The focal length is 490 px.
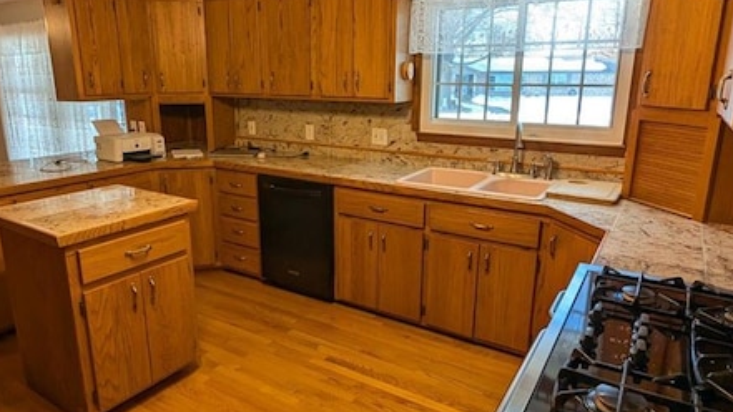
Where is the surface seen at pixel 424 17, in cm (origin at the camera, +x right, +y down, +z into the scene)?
(34, -113, 296)

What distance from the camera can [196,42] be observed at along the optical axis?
365 cm

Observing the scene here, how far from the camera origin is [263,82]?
3.49 metres

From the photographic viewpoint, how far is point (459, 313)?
9.01 feet

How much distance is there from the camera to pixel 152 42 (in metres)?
3.56

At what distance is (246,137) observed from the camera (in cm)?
406

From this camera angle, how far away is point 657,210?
7.35ft

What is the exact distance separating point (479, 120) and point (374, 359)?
5.20ft

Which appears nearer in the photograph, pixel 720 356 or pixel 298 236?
pixel 720 356

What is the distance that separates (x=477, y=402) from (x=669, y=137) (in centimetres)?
142

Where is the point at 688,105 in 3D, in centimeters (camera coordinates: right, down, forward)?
(127, -40, 203)

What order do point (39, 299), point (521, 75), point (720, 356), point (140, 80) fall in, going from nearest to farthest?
point (720, 356) → point (39, 299) → point (521, 75) → point (140, 80)

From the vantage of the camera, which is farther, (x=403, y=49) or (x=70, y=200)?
(x=403, y=49)

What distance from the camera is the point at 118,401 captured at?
6.84 feet

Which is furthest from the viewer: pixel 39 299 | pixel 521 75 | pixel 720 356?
pixel 521 75

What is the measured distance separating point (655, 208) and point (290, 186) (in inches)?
78.1

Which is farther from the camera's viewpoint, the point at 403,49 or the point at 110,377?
the point at 403,49

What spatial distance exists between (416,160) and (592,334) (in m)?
2.29

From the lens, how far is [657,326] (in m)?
1.16

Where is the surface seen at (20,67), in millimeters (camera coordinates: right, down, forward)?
(-4067, -1631, 5503)

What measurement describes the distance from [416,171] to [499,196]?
713 millimetres

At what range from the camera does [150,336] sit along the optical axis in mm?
2168

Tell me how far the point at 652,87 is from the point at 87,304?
2.51 metres
